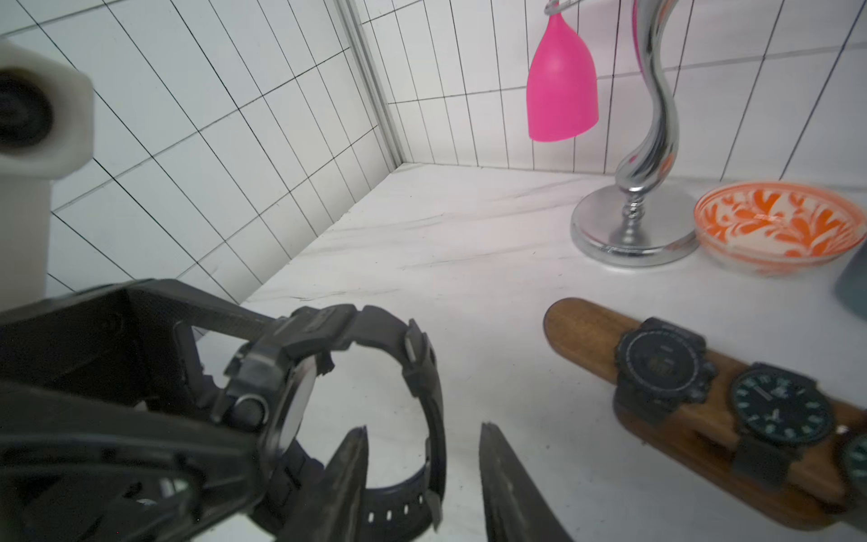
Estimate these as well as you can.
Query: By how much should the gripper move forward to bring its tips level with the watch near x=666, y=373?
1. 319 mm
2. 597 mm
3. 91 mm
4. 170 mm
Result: 3
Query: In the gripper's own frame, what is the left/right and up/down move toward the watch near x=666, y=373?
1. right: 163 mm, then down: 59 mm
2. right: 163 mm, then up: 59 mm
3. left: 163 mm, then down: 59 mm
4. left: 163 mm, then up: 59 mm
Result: 1
